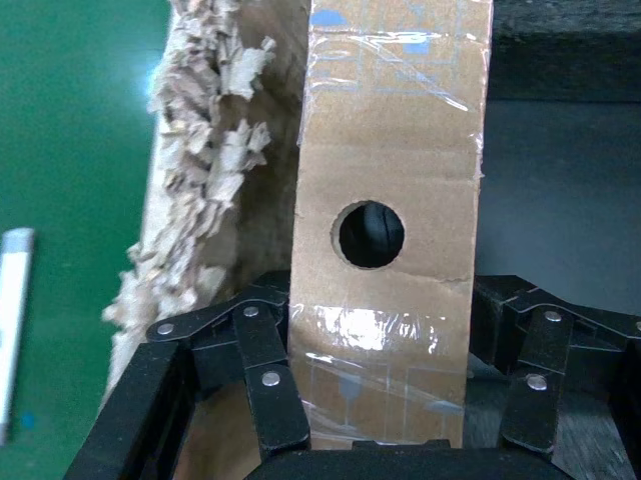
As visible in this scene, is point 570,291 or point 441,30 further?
point 570,291

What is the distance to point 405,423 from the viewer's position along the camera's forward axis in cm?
11.9

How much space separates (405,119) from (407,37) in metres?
0.023

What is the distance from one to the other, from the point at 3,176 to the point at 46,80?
0.097m

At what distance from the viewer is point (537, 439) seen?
0.246ft

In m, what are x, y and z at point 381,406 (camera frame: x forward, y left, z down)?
(0.120, -0.017, 0.047)

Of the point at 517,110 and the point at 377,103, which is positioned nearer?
the point at 377,103

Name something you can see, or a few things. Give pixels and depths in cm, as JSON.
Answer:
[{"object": "box", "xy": [384, 150], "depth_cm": 12.3}]

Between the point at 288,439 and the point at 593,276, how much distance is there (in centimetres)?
31.5

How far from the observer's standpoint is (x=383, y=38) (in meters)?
0.123

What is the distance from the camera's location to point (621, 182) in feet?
1.021

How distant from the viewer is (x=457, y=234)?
118 millimetres

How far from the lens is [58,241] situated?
0.400 metres

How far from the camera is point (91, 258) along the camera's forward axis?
0.391 m

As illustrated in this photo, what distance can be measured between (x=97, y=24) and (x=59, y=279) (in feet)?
0.741

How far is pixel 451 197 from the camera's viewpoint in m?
0.119

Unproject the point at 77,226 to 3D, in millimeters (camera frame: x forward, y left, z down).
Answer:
(395, 212, -12)
